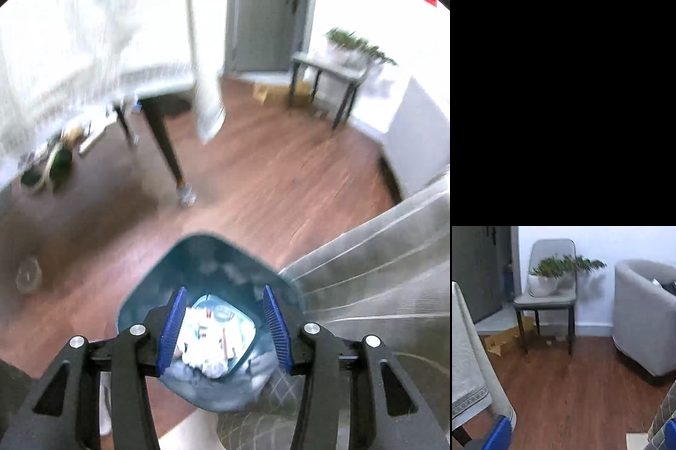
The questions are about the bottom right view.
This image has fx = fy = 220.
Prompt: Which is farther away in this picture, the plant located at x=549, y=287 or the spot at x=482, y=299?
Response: The spot at x=482, y=299.

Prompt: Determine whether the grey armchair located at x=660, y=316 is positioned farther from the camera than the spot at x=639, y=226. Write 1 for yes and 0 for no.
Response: 0

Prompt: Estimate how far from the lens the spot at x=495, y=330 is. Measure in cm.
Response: 218 cm.

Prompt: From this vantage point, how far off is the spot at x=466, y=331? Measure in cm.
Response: 45 cm.

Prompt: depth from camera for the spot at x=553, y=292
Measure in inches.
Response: 59 in.

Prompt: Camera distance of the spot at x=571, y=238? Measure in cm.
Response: 163 cm.

